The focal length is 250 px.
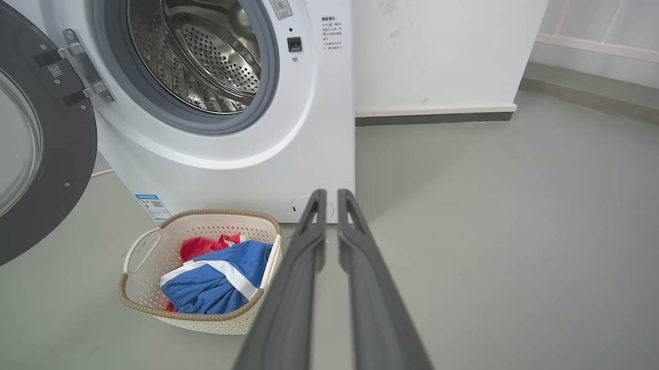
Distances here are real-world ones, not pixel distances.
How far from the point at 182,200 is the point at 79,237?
437 millimetres

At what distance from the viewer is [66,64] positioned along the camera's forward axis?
434 millimetres

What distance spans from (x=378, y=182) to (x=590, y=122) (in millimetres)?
973

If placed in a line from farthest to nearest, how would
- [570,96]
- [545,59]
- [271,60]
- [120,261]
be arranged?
[545,59] > [570,96] > [120,261] > [271,60]

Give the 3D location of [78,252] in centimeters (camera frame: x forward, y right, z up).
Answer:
(74.3, -75.0, -21.2)

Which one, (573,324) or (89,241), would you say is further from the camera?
(89,241)

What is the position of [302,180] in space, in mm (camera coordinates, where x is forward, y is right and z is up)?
(598, -56, 6)

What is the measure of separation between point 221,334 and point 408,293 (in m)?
0.404

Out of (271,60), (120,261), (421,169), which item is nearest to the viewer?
(271,60)

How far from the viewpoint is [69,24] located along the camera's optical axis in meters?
0.427

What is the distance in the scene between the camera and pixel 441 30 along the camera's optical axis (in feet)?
2.874

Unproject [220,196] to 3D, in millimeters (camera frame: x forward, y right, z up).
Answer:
(659, -274, -34)

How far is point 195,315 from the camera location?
0.416 metres

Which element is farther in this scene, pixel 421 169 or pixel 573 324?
pixel 421 169

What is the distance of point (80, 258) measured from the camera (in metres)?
0.724

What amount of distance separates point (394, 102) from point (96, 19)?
0.939 meters

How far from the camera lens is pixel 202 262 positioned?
1.692 feet

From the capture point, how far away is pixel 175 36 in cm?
76.4

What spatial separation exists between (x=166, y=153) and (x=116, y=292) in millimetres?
385

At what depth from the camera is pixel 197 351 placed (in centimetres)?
51.5

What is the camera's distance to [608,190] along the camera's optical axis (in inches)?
28.70

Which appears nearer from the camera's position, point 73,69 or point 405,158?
point 73,69

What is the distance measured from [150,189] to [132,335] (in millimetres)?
345
